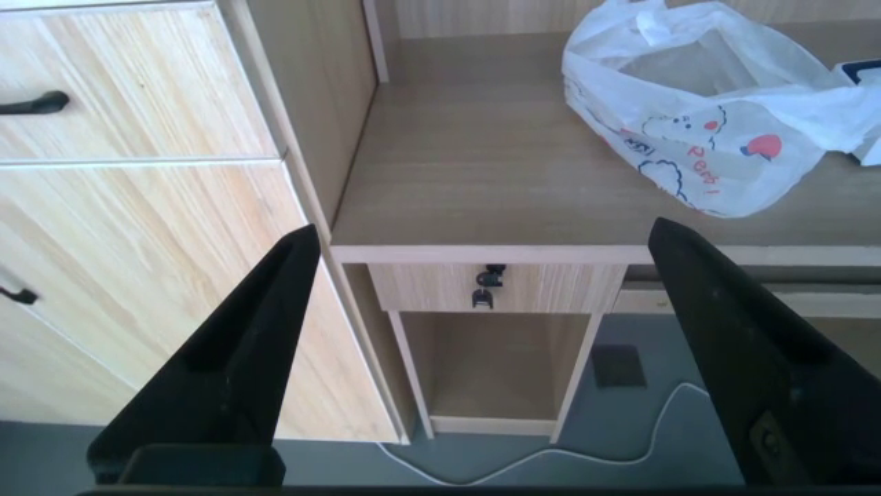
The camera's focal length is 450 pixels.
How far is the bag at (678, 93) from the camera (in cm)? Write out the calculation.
Physical size ≈ 25.8 cm
Endpoints: (566, 46), (824, 154)
Size in the image = √((824 - 566)² + (154 - 46)²) = 280 px
Depth = focal length × physical size / size in the image = 450 × 25.8 / 280 = 41.5 cm
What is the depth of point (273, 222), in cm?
43.9
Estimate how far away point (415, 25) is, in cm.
69.9
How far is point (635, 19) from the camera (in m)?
0.508
